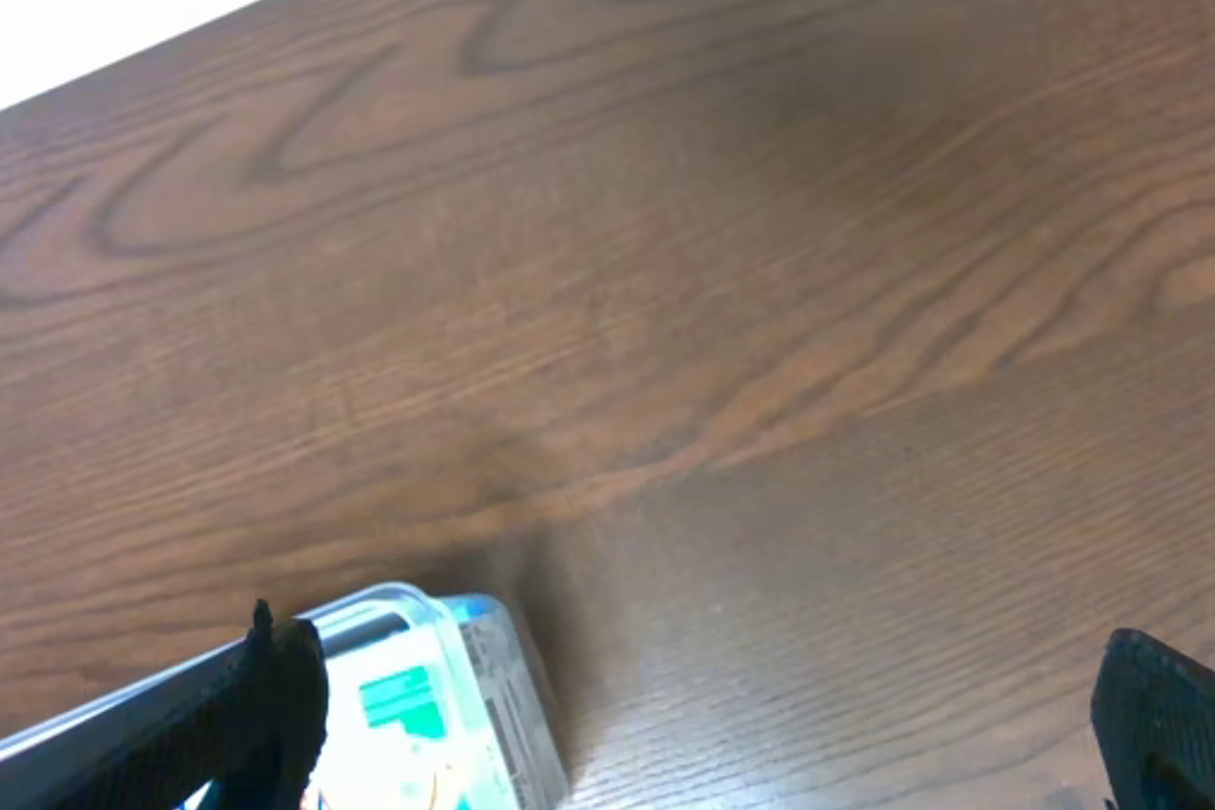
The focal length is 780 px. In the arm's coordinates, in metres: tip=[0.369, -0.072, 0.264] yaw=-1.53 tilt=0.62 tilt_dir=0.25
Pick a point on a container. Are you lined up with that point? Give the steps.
Container: at (437, 763)
Going straight down, the gripper lands at: (799, 583)
Error right in the image ~ -0.151 m
Error up in the image ~ -0.074 m
Image right, in the arm's axes = (cos(yaw), sin(yaw)) = (cos(-1.53), sin(-1.53)) = (0.041, -0.999)
Image up, in the arm's axes = (-sin(yaw), cos(yaw)) = (0.999, 0.041)
Move = error right * image right + error up * image up = -0.151 * (0.041, -0.999) + (-0.074) * (0.999, 0.041) = (-0.080, 0.148) m
New position = tip + move = (0.369, -0.072) + (-0.080, 0.148) = (0.289, 0.076) m
Length of the move = sqrt((-0.080)**2 + 0.148**2) = 0.168 m
Lined up (within 0.02 m)? 0.168 >= 0.02, so no
